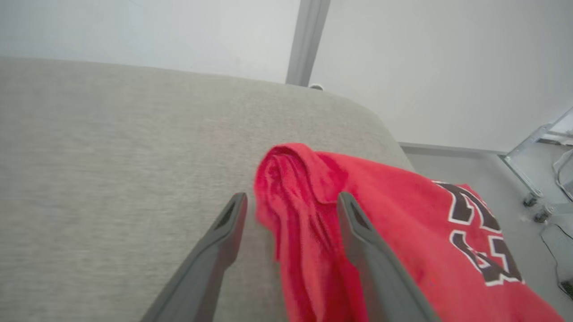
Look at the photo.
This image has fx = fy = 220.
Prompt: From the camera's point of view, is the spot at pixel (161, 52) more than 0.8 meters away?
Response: no

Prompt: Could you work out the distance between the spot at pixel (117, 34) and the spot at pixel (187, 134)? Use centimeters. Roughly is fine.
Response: Somewhere around 31 centimeters.

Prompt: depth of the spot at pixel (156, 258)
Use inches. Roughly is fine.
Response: Estimated at 6 inches.

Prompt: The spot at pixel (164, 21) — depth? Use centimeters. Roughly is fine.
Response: It's 38 centimeters away.

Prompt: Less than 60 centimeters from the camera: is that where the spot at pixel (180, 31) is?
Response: yes

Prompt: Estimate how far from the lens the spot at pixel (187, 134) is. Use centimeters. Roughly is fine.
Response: 23 centimeters from the camera.

